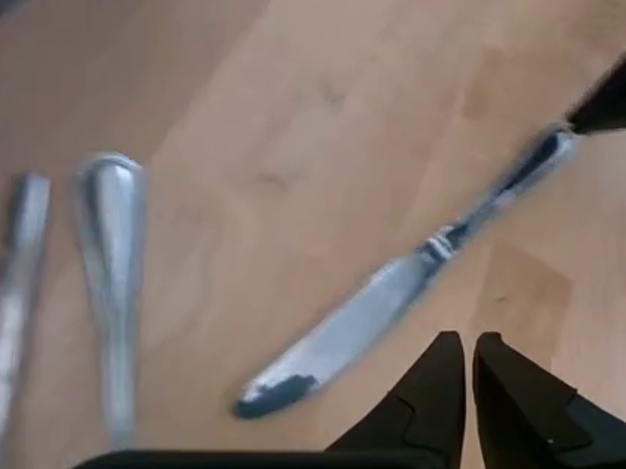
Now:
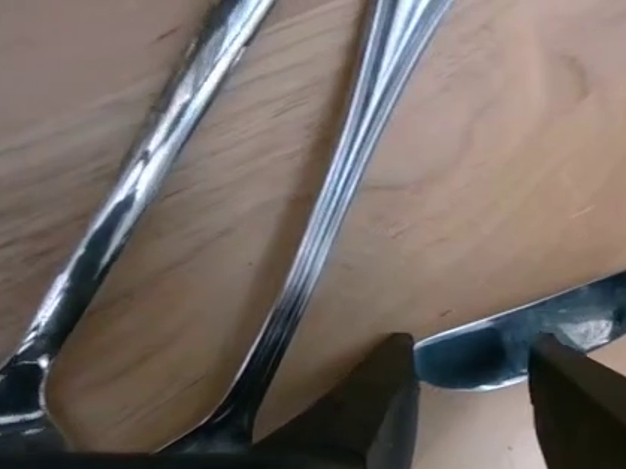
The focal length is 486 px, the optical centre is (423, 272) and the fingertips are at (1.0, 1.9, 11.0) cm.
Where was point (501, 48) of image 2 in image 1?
[204, 213]
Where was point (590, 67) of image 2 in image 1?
[282, 170]
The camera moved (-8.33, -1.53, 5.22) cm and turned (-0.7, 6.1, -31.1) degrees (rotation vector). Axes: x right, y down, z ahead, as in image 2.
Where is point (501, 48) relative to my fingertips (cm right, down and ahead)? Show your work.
In image 1: (204, 213)
Lens distortion: small
Corrected for the turn = (204, 213) rotated by (0.7, -6.1, 31.1) degrees = (209, 80)
Shift in x = 209 - 501 = -292 px
Pixels from centre = 209 - 423 = -214 px
Depth = (focal length * move right - pixels from centre * move ahead) / shift = (486 * (-8.33) - (-214) * 5.22) / (-292) = (-4048.38 - (-1117.08)) / (-292) = -2931.3 / (-292) = 10.0 cm
Right of the camera = (x - centre x) * depth / focal length = (501 - 423) * 10.0 / 486 = 1.6 cm
Down from the camera = (y - centre y) * depth / focal length = (48 - 272) * 10.0 / 486 = -4.6 cm
Offset = (right, down, depth) - fingertips = (1.6, -4.6, 10.0) - (1.0, 1.9, 11.0) = (0.6, -6.5, -1.0) cm
If I closed now, would that point be between the fingertips? no
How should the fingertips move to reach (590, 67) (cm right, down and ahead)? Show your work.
In image 1: (282, 170)
Lens distortion: small
Corrected for the turn = (282, 170) rotated by (0.7, -6.1, 31.1) degrees = (304, 87)
Shift in x = 304 - 590 = -286 px
Pixels from centre = 304 - 423 = -119 px
Depth = (focal length * move right - pixels from centre * move ahead) / shift = (486 * (-8.33) - (-119) * 5.22) / (-286) = (-4048.38 - (-621.18)) / (-286) = -3427.2 / (-286) = 12.0 cm
Right of the camera = (x - centre x) * depth / focal length = (590 - 423) * 12.0 / 486 = 4.1 cm
Down from the camera = (y - centre y) * depth / focal length = (67 - 272) * 12.0 / 486 = -5.1 cm
Offset = (right, down, depth) - fingertips = (4.1, -5.1, 12.0) - (1.0, 1.9, 11.0) = (3.1, -7.0, 1.0) cm
If I closed now, would that point be between the fingertips? no
